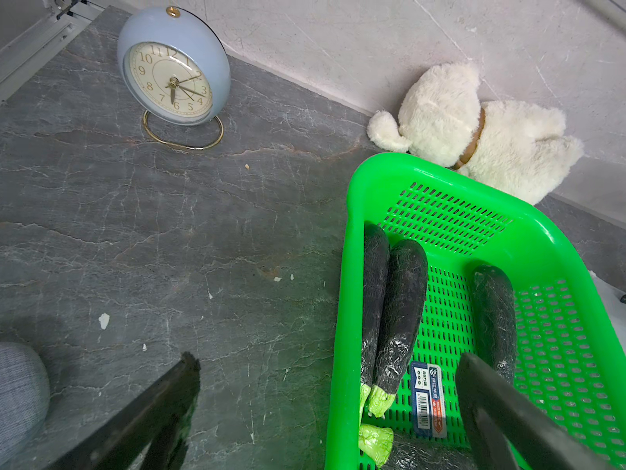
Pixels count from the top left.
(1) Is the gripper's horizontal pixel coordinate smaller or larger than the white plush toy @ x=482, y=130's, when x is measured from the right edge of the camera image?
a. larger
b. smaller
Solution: a. larger
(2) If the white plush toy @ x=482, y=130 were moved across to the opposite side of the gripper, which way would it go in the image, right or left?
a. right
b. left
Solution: b. left
